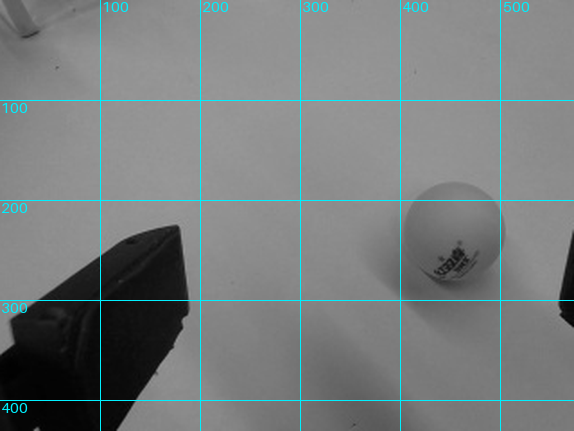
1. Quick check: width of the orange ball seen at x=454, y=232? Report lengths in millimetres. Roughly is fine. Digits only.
38
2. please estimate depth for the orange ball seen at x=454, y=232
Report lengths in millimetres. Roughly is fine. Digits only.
142
